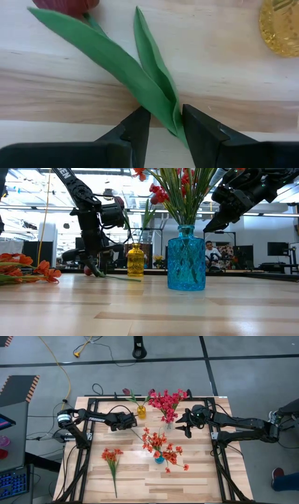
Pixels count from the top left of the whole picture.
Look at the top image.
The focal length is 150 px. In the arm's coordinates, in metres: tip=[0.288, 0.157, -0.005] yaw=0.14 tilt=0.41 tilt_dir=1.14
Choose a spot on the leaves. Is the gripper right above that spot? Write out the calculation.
Leaves: pixel (173, 117)
Going straight down, the gripper lands at: (164, 111)
Gap right in the image ≈ 0.006 m
Gap up in the image ≈ -0.003 m
Image right, in the arm's axes = (cos(yaw), sin(yaw)) = (cos(0.14), sin(0.14)) = (0.990, 0.140)
Image up, in the arm's axes = (-sin(yaw), cos(yaw)) = (-0.140, 0.990)
Move = gap right × image right + gap up × image up = 0.006 × (0.990, 0.140) + (-0.003) × (-0.140, 0.990) = (0.006, -0.002) m
Target = tip + move = (0.288, 0.157) + (0.006, -0.002) = (0.294, 0.155) m
Length of the move = √(0.006² + (-0.002)²) = 0.006 m
Lined up (within 0.02 m)? 0.006 < 0.02, so yes
